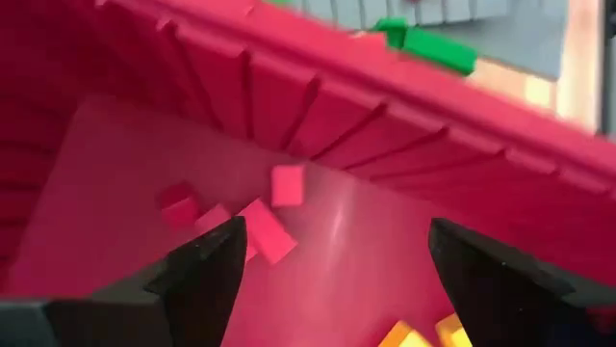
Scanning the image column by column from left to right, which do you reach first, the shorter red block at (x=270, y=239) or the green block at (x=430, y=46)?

The shorter red block.

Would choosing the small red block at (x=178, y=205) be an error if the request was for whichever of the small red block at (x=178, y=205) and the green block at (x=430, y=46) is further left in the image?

No.

